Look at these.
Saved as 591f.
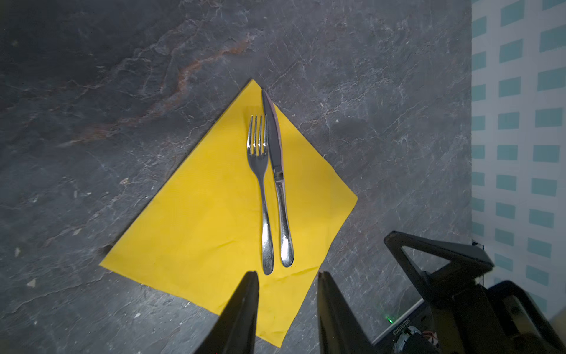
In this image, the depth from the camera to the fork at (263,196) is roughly 0.22 m.
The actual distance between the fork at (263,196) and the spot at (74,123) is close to 0.16 m.
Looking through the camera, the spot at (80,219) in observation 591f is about 0.15 m away.
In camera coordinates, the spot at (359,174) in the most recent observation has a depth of 0.28 m.
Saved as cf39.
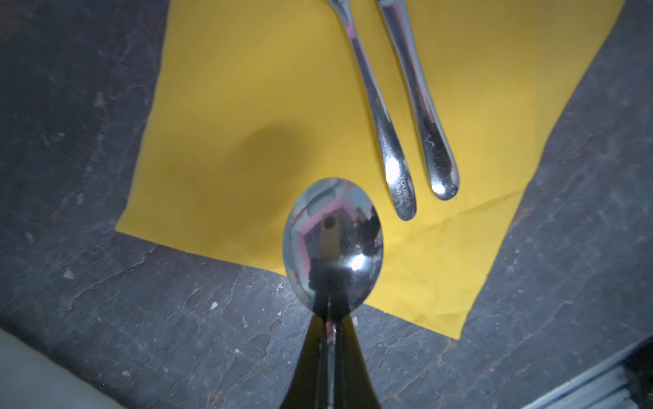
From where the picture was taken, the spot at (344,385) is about 0.06 m away.
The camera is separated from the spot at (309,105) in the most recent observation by 0.11 m.
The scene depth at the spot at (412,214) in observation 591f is 0.34 m.
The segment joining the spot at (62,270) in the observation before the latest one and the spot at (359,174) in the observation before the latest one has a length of 0.31 m.
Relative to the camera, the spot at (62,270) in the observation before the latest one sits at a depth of 0.15 m.
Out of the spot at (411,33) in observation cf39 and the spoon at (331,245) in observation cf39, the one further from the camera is the spot at (411,33) in observation cf39.
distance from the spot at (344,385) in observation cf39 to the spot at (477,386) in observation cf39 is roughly 0.19 m
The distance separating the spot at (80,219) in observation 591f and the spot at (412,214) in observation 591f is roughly 0.43 m.
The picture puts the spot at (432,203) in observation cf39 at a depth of 0.13 m.
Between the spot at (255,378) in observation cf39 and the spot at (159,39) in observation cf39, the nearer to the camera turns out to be the spot at (159,39) in observation cf39.
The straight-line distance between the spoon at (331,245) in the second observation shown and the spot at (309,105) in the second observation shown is 0.07 m.
